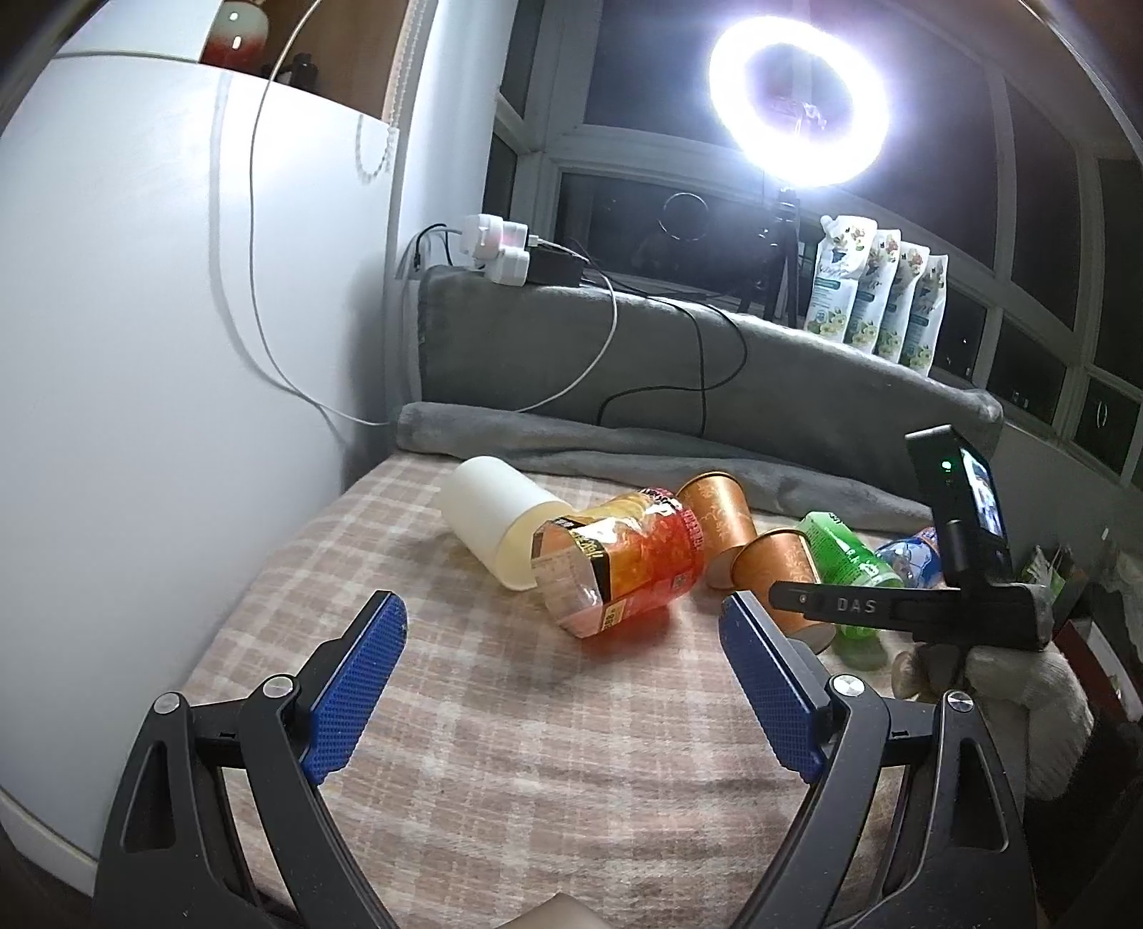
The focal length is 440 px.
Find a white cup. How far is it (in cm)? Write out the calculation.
Location: (486, 501)
Edge pixels: (475, 554), (526, 477)
Size in pixels = sqrt((526 - 475)**2 + (554 - 477)**2) = 92 px
Real size ~ 6.7 cm
Distance from the camera = focal length * real size / size in pixels = 440 * 6.7 / 92 = 32.0 cm
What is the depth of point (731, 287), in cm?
114.2
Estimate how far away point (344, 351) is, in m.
0.435
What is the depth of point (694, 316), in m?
0.443
